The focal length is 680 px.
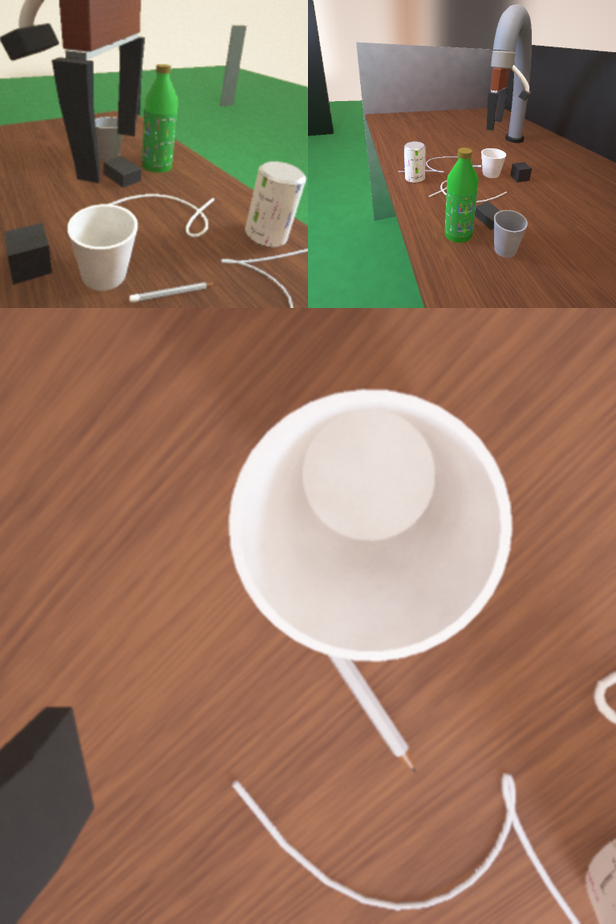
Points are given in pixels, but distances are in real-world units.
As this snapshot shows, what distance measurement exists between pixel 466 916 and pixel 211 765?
0.570ft

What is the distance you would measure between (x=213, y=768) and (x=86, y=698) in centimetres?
6.9

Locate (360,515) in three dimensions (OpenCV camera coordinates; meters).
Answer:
(0.022, -0.042, 0.285)

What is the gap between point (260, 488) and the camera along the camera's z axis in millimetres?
223

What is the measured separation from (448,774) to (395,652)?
0.14 meters

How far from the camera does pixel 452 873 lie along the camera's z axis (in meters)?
0.37

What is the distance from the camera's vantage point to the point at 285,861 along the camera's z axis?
0.37 metres

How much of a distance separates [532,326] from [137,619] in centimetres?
20.8

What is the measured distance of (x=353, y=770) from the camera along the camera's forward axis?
1.135ft

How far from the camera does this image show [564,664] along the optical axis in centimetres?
31.2

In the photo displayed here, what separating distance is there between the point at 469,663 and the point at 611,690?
73 millimetres

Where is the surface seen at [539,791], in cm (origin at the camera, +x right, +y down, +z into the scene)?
(12.1, 9.2, 34.4)

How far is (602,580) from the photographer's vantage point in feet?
0.96

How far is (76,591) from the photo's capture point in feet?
1.03

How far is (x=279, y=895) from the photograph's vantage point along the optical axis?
0.39 meters

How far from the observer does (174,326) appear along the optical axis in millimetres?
264

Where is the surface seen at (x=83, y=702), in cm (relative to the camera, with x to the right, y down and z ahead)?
(-10.6, 4.1, 33.9)
